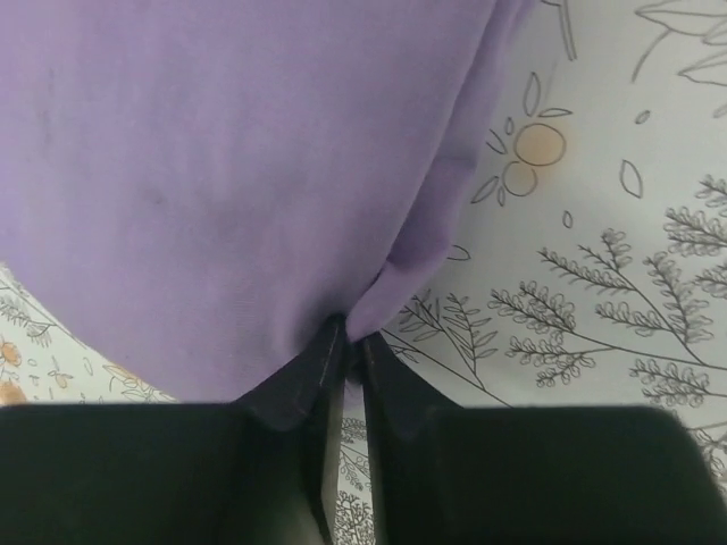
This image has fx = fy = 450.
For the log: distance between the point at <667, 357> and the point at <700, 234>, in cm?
3.4 cm.

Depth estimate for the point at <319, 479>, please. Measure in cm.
9.0 cm.

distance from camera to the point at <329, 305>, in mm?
142 mm.

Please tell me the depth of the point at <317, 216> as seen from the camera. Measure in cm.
14.1 cm.

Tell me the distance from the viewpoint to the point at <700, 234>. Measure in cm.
10.9 cm.

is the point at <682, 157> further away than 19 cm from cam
Nope.

